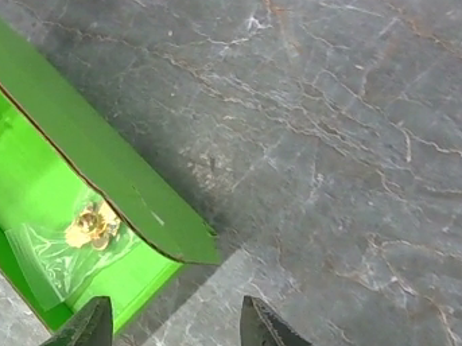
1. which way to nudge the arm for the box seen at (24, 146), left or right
Left.
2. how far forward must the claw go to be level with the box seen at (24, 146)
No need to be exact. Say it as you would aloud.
Twelve centimetres.
